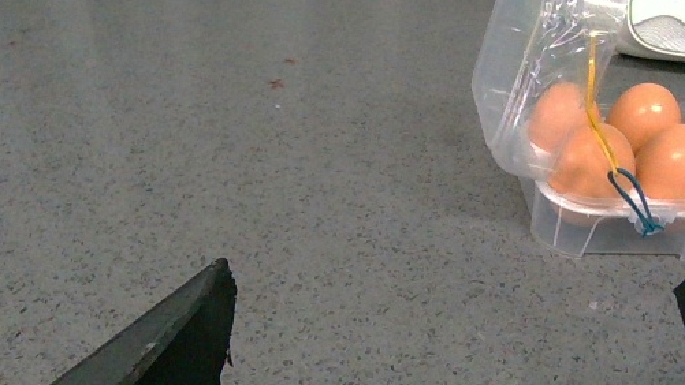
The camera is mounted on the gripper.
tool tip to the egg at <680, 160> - 8 inches
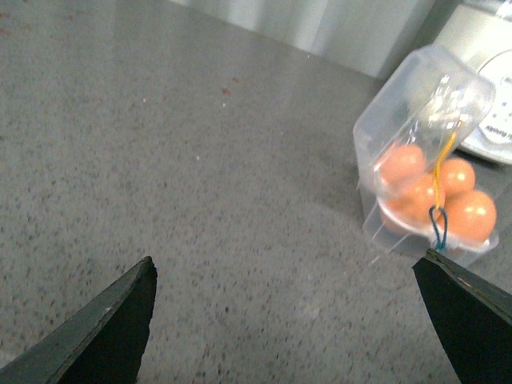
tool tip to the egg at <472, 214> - 8 inches
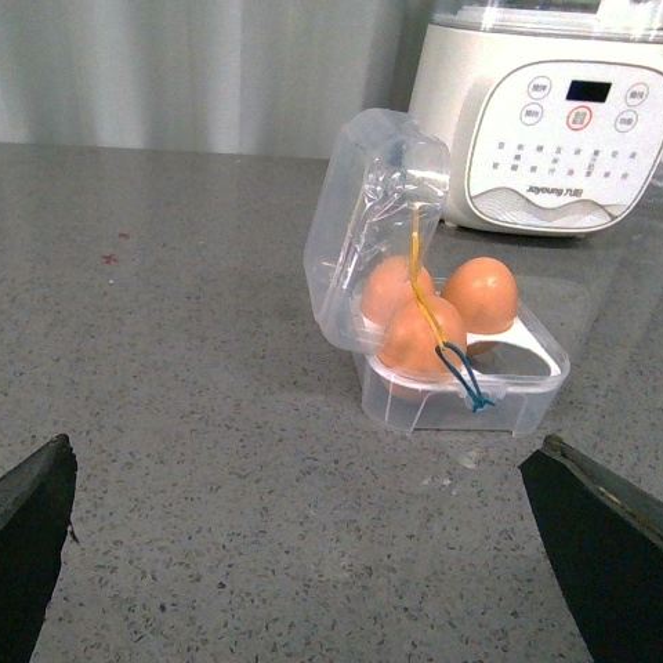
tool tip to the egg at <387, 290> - 6 inches
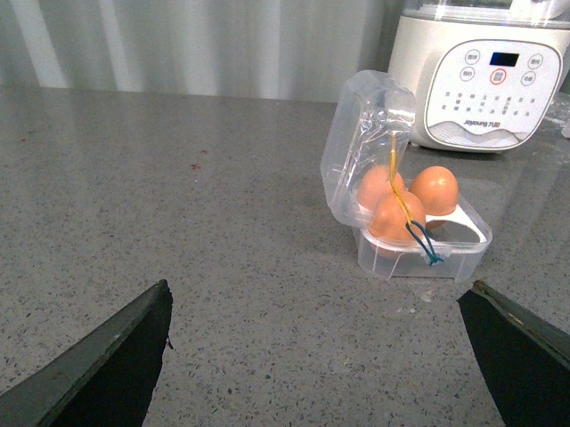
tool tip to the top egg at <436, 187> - 9 inches
